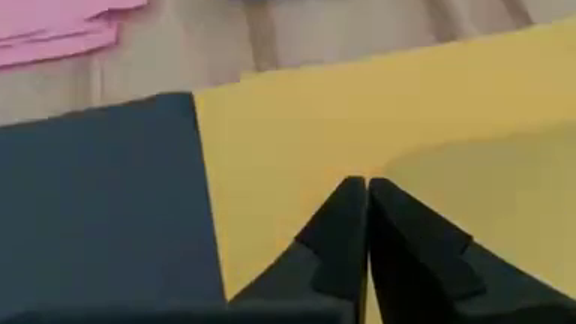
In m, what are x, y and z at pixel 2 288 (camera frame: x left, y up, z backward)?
(0.134, -0.059, -0.243)

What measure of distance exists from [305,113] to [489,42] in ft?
0.41

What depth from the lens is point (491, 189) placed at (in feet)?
0.82

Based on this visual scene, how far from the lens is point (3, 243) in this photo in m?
0.25

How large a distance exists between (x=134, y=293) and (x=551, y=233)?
20.6 centimetres

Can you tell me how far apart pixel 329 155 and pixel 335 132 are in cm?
1.4

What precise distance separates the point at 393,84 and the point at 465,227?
0.09 meters

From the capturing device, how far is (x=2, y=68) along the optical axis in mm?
294

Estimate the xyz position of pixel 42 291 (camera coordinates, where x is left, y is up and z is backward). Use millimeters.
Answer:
(114, -60, -241)

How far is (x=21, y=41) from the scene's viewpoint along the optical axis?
300 millimetres

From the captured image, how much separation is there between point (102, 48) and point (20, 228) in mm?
112

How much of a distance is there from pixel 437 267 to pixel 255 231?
0.18m

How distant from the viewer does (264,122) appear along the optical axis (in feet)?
0.89

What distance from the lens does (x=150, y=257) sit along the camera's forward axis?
24.5cm

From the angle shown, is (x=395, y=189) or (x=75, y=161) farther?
(x=75, y=161)

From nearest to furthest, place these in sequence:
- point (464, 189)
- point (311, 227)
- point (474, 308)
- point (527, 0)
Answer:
point (474, 308), point (311, 227), point (464, 189), point (527, 0)

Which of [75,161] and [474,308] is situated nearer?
[474,308]

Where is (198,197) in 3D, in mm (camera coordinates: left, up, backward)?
(45, -18, -255)

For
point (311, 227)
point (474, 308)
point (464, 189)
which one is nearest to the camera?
point (474, 308)

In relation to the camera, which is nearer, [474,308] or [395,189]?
[474,308]

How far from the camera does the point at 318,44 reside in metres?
0.29

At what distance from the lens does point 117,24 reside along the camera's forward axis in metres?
0.30

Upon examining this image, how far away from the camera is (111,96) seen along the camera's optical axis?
28.3 centimetres
